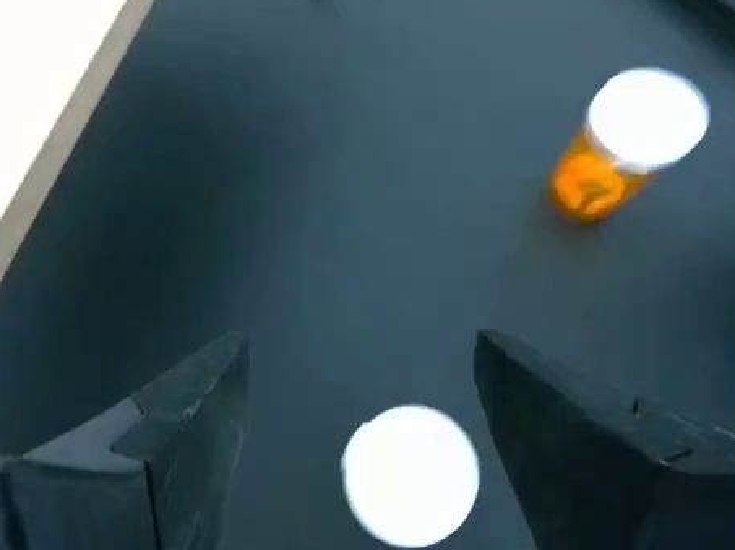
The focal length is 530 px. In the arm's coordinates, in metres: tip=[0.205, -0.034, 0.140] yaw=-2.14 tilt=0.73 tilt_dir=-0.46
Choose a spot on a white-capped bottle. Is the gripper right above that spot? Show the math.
White-capped bottle: at (411, 472)
Going straight down, the gripper lands at: (361, 409)
Error right in the picture ≈ 0.017 m
Error up in the picture ≈ -0.026 m
Picture right, in the arm's axes = (cos(yaw), sin(yaw)) = (cos(-2.14), sin(-2.14)) = (-0.539, -0.842)
Picture up, in the arm's axes = (-sin(yaw), cos(yaw)) = (0.842, -0.539)
Move = error right · picture right + error up · picture up = 0.017 · (-0.539, -0.842) + (-0.026) · (0.842, -0.539) = (-0.031, 0.000) m
Goal = tip + move = (0.205, -0.034) + (-0.031, 0.000) = (0.174, -0.034) m
Length of the move = √((-0.031)² + 0.000²) = 0.031 m
Lined up (within 0.02 m)? 0.031 ≥ 0.02, so no
